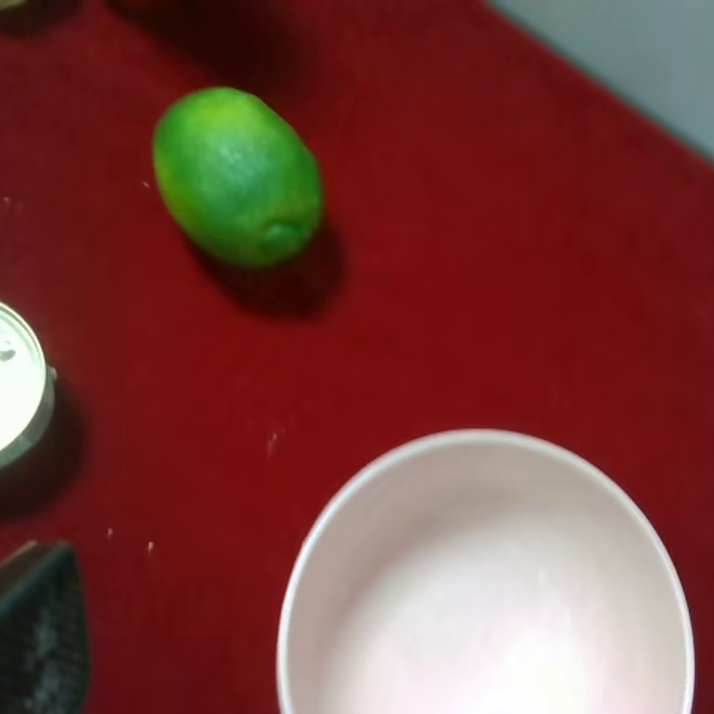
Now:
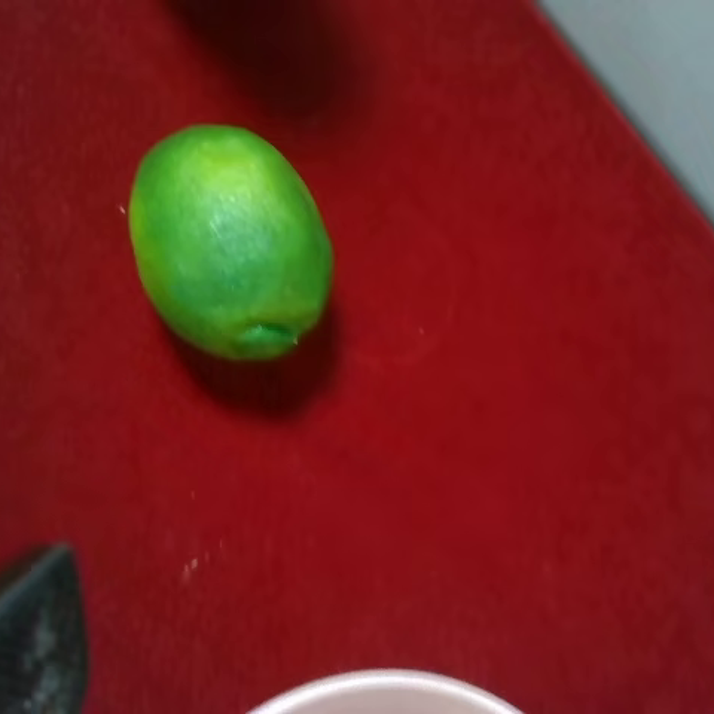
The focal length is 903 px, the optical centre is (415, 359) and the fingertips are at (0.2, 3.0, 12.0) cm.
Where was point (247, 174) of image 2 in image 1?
[238, 111]
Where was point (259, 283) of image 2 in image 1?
[269, 188]
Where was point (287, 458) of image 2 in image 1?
[323, 346]
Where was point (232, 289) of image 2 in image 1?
[249, 196]
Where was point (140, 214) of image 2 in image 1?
[164, 163]
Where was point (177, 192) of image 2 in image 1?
[190, 137]
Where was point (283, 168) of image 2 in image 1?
[263, 105]
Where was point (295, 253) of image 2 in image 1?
[290, 161]
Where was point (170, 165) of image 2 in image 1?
[178, 122]
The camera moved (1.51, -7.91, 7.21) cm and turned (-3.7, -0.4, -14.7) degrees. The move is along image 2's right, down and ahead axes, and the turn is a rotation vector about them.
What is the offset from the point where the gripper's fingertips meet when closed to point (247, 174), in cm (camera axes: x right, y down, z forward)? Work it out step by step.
Same point in image 1: (238, 111)
Lens distortion: small
With the camera's turn undone = (238, 111) rotated by (3.7, 0.4, 14.7) degrees = (318, 11)
Shift in y = 11 - 174 = -163 px
Pixels from centre = 11 - 359 = -348 px
Depth = (focal length × move down - pixels from centre × move ahead) / shift = (903 × (-7.91) - (-348) × 7.21) / (-163) = (-7142.73 - (-2509.08)) / (-163) = -4633.65 / (-163) = 28.4 cm
Right of the camera = (x - centre x) × depth / focal length = (247 - 415) × 28.4 / 903 = -5.3 cm
Down from the camera = (y - centre y) × depth / focal length = (174 - 359) × 28.4 / 903 = -5.8 cm
Offset = (right, down, depth) - fingertips = (-5.3, -5.8, 28.4) - (0.2, 3.0, 12.0) = (-5.5, -8.8, 16.4) cm
Would the fingertips close on that exact spot? no
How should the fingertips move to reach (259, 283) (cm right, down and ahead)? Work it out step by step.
Same point in image 1: (269, 188)
Lens distortion: small
With the camera's turn undone = (269, 188) rotated by (3.7, 0.4, 14.7) degrees = (330, 96)
Shift in y = 96 - 283 = -187 px
Pixels from centre = 96 - 359 = -263 px
Depth = (focal length × move down - pixels from centre × move ahead) / shift = (903 × (-7.91) - (-263) × 7.21) / (-187) = (-7142.73 - (-1896.23)) / (-187) = -5246.5 / (-187) = 28.1 cm
Right of the camera = (x - centre x) × depth / focal length = (259 - 415) × 28.1 / 903 = -4.9 cm
Down from the camera = (y - centre y) × depth / focal length = (283 - 359) × 28.1 / 903 = -2.4 cm
Offset = (right, down, depth) - fingertips = (-4.9, -2.4, 28.1) - (0.2, 3.0, 12.0) = (-5.1, -5.4, 16.1) cm
Would the fingertips close on that exact spot? no
